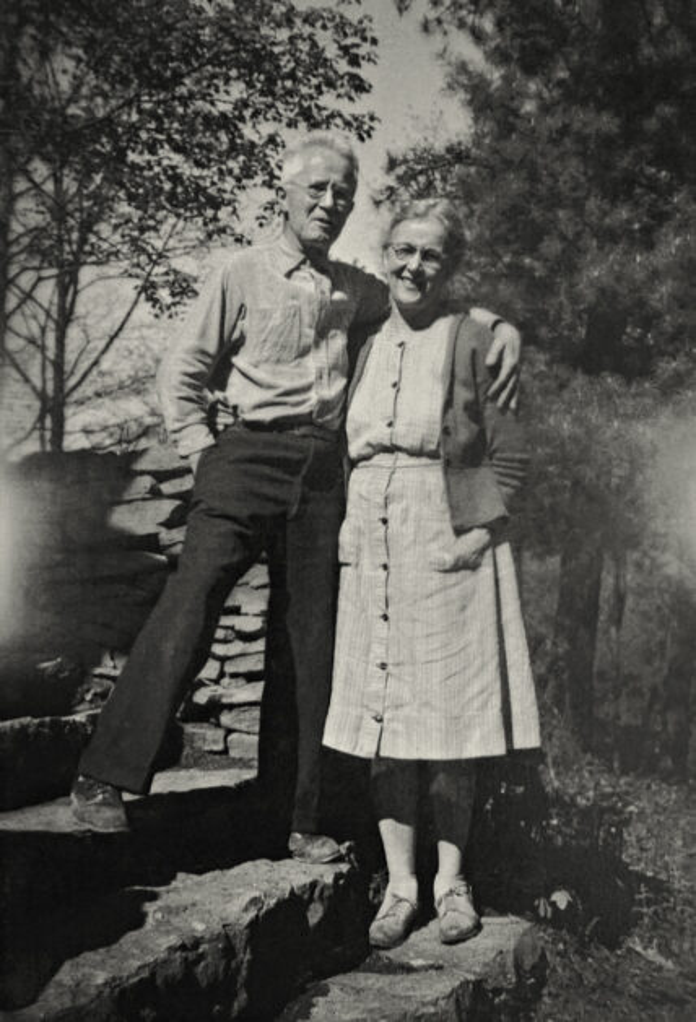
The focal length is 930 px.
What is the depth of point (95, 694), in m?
4.363
